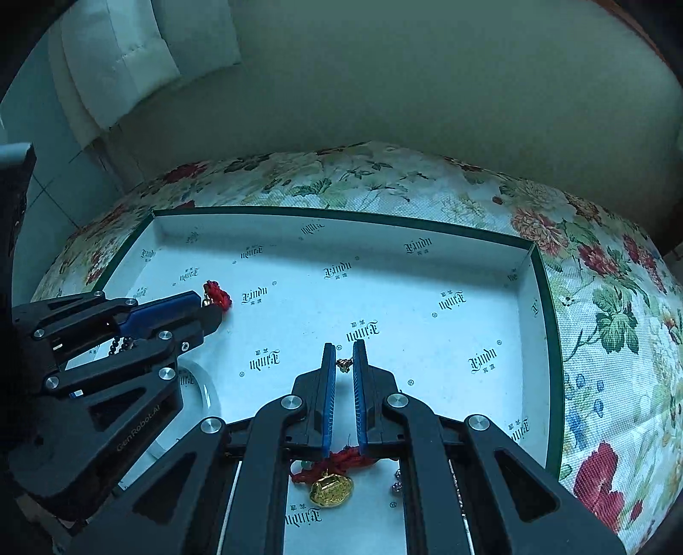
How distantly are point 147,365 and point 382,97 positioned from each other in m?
0.396

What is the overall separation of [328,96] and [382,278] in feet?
1.027

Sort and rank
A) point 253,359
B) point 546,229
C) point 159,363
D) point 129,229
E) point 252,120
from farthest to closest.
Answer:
point 252,120, point 129,229, point 546,229, point 253,359, point 159,363

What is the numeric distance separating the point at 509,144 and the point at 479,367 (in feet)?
1.174

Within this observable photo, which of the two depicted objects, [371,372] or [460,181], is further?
[460,181]

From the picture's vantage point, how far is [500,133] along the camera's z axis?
29.1cm

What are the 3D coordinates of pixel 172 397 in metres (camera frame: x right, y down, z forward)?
(-0.066, 0.043, 0.077)

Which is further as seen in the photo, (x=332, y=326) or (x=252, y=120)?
(x=252, y=120)

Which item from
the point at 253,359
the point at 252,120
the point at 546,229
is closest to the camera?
the point at 253,359

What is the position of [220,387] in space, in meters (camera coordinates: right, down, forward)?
(-0.074, 0.061, 0.135)

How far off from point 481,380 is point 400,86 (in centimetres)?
36.6

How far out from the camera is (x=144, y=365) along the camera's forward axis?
8.1 centimetres

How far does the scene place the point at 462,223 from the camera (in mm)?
212

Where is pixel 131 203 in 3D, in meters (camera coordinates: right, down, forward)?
(-0.393, -0.151, 0.345)

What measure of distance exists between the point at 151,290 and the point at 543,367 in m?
0.290

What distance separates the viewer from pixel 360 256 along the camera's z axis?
0.179m

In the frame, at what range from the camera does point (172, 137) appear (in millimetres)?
388

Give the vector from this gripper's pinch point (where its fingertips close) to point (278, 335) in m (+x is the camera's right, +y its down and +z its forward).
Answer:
(-0.041, -0.007, 0.024)

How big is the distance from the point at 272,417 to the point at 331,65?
0.405m

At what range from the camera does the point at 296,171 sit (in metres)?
0.278

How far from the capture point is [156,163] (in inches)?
17.61

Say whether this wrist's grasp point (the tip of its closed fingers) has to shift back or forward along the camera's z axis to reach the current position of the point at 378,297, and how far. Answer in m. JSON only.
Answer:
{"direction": "forward", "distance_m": 0.033}

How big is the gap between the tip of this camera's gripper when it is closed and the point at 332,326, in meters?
0.028

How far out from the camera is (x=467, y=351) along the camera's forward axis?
0.441ft

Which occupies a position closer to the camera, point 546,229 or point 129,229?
point 546,229

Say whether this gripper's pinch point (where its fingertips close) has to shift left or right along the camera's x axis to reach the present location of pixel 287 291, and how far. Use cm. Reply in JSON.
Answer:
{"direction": "left", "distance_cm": 3.9}

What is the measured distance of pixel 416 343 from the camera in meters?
0.141
